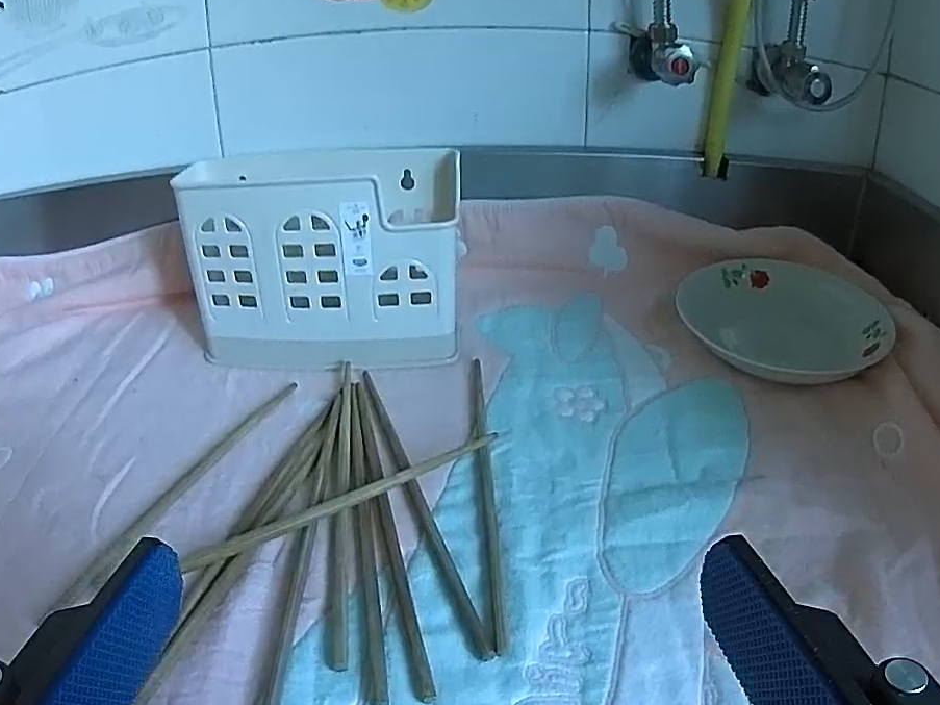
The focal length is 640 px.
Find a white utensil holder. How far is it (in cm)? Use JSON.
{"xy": [319, 259], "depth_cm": 41.4}
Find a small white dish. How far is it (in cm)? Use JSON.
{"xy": [781, 320], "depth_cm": 47.6}
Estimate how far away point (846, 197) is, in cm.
53.5
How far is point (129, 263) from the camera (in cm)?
53.9
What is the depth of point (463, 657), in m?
0.261
